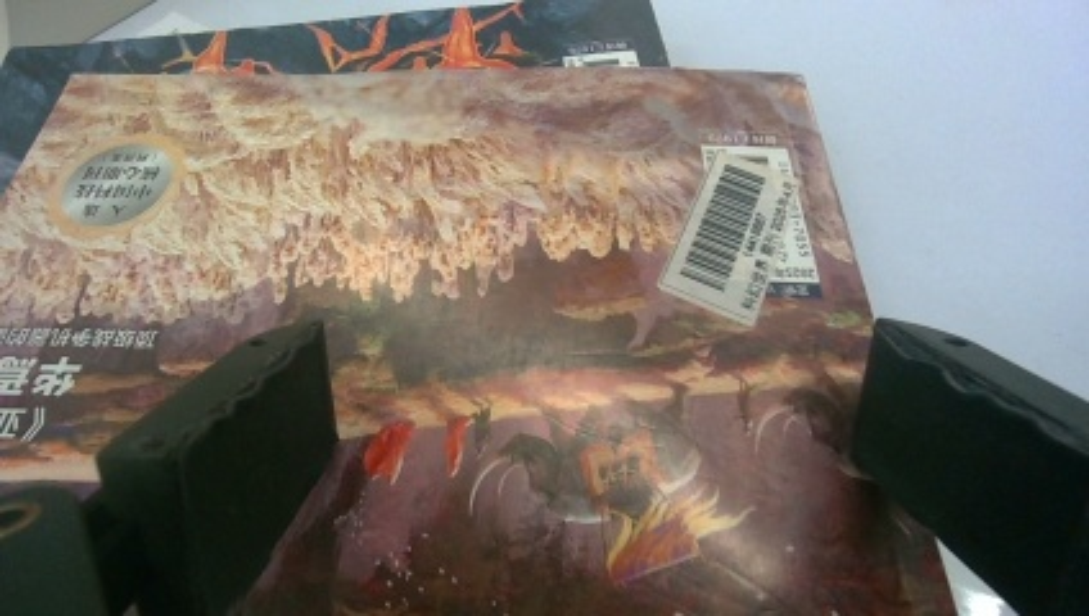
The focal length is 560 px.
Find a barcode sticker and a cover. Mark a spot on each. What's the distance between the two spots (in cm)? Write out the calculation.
Barcode sticker: at (715, 275), depth ≈ 11.1 cm
Cover: at (592, 465), depth ≈ 9.5 cm
Offset across the image ≈ 4.2 cm
Depth offset = 11.1 - 9.5 = 1.6 cm
Straight-line distance = √(offset across the image² + depth offset²) = √(4.2² + 1.6²) = 4.5 cm
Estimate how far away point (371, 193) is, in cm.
12.4
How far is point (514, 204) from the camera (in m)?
0.121
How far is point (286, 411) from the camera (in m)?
0.073
